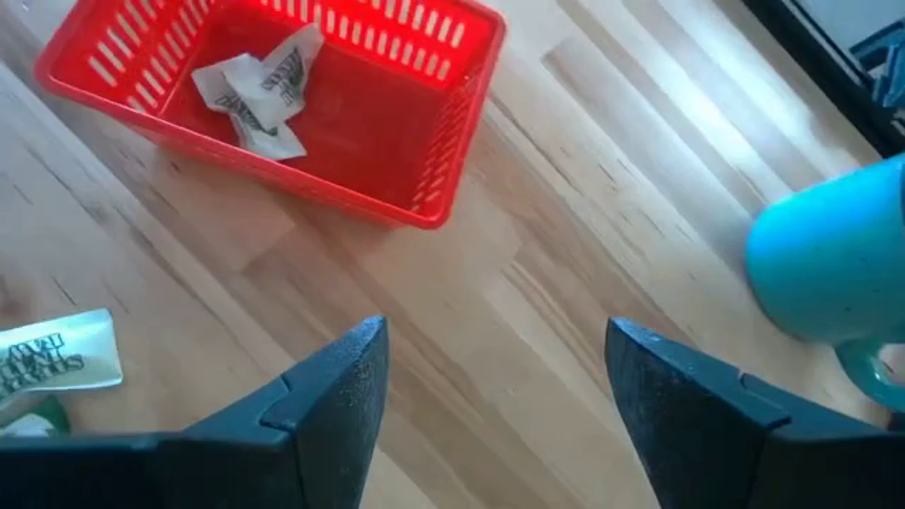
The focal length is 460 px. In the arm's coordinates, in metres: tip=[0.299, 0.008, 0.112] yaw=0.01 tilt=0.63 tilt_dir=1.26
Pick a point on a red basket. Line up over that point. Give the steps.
Red basket: pixel (385, 125)
Going straight down, the gripper lands at: (423, 351)
Offset right in the image ~ -0.025 m
Offset up in the image ~ 0.118 m
Image right, in the arm's axes = (cos(yaw), sin(yaw)) = (cos(0.01), sin(0.01)) = (1.000, 0.010)
Image up, in the arm's axes = (-sin(yaw), cos(yaw)) = (-0.010, 1.000)
Move = offset right * image right + offset up * image up = -0.025 * (1.000, 0.010) + 0.118 * (-0.010, 1.000) = (-0.026, 0.118) m
New position = tip + move = (0.299, 0.008) + (-0.026, 0.118) = (0.273, 0.126) m
Distance to move = sqrt((-0.026)**2 + 0.118**2) = 0.121 m
Lined up already (within 0.02 m)? 0.121 >= 0.02, so no
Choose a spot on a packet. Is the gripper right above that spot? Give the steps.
Packet: pixel (269, 82)
Going straight down, the gripper lands at: (423, 351)
Offset right in the image ~ -0.082 m
Offset up in the image ~ 0.126 m
Image right, in the arm's axes = (cos(yaw), sin(yaw)) = (cos(0.01), sin(0.01)) = (1.000, 0.010)
Image up, in the arm's axes = (-sin(yaw), cos(yaw)) = (-0.010, 1.000)
Move = offset right * image right + offset up * image up = -0.082 * (1.000, 0.010) + 0.126 * (-0.010, 1.000) = (-0.083, 0.125) m
New position = tip + move = (0.299, 0.008) + (-0.083, 0.125) = (0.216, 0.133) m
Distance to move = sqrt((-0.083)**2 + 0.125**2) = 0.150 m
Lined up (within 0.02 m)? 0.150 >= 0.02, so no
